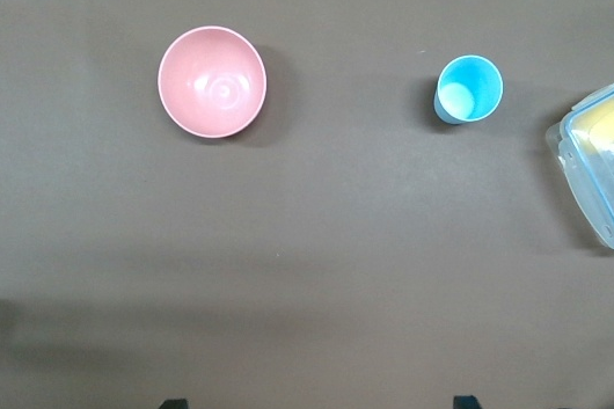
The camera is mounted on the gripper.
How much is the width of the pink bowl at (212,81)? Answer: 130 mm.
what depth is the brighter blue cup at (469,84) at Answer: 582 mm.
